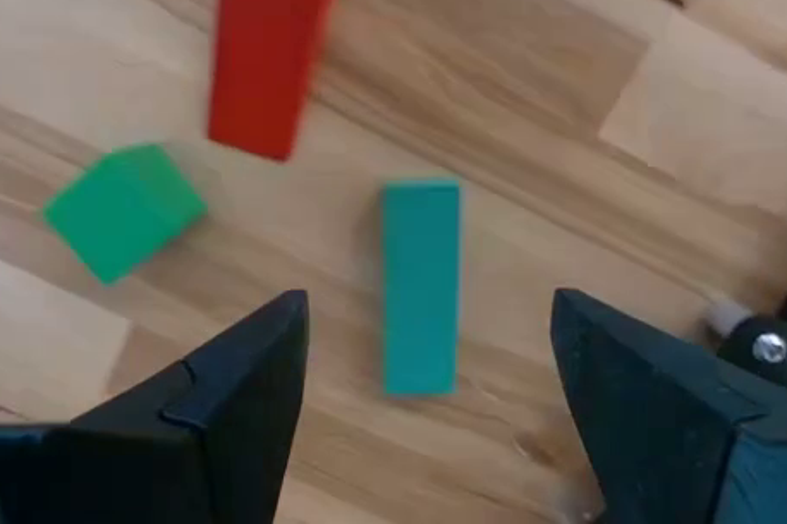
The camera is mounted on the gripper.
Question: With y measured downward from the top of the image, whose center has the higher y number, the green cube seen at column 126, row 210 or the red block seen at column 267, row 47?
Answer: The green cube.

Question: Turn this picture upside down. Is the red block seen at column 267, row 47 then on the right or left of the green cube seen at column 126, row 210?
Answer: Left.

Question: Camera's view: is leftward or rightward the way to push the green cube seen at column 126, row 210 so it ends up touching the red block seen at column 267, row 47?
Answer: Rightward.

